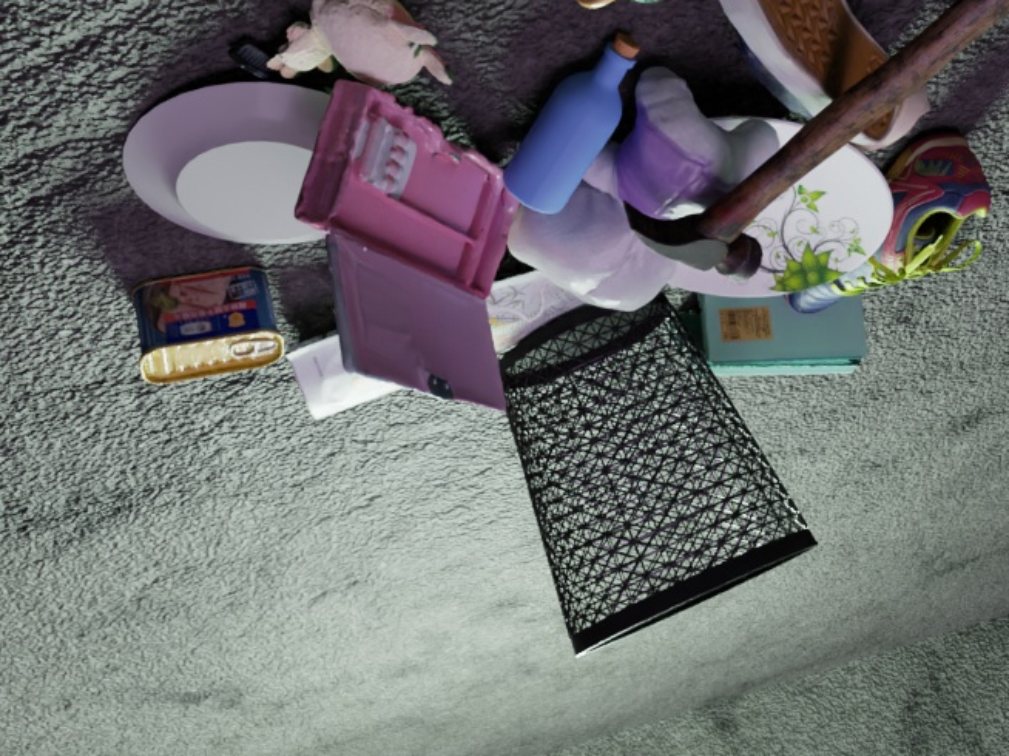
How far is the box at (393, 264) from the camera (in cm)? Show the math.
Edge pixels: (391, 94), (391, 384)
True span ≈ 18.4 cm
Span in pixels = 384 − 94 = 290 px
Focal length ≈ 1420 px
Depth = focal length × true span / span in pixels = 1420 × 18.4 / 290 = 90.1 cm
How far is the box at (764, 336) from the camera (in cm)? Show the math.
Edge pixels: (691, 333), (866, 336)
True span ≈ 16.2 cm
Span in pixels = √((866 − 691)² + (336 − 333)²) = 175 px
Depth = focal length × true span / span in pixels = 1420 × 16.2 / 175 = 131.5 cm
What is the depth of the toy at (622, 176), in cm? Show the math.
Edge pixels: (677, 76), (557, 287)
True span ≈ 17.4 cm
Span in pixels = √((677 − 557)² + (287 − 76)²) = 243 px
Depth = focal length × true span / span in pixels = 1420 × 17.4 / 243 = 101.7 cm
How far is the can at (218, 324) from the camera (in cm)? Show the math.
Edge pixels: (139, 364), (284, 341)
True span ≈ 10.5 cm
Span in pixels = √((284 − 139)² + (364 − 341)²) = 147 px
Depth = focal length × true span / span in pixels = 1420 × 10.5 / 147 = 101.4 cm
